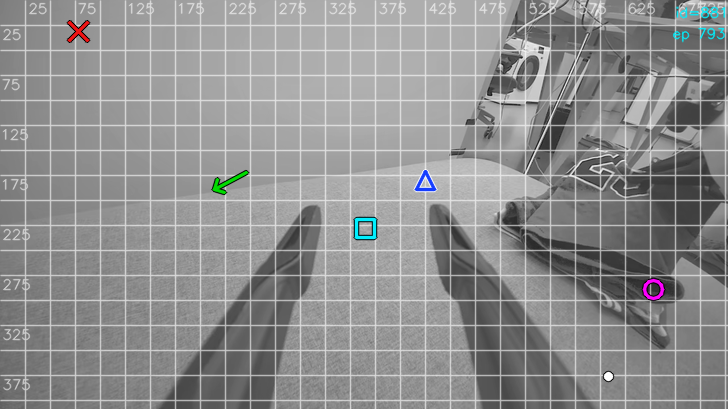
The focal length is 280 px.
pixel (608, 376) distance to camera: 7.8 in.
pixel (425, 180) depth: 17.6 in.
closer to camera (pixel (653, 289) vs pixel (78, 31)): Pixel (653, 289).
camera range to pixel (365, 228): 11.7 in.
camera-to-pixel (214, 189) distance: 21.9 in.
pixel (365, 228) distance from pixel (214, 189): 15.8 in.
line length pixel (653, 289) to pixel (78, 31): 29.0 in.
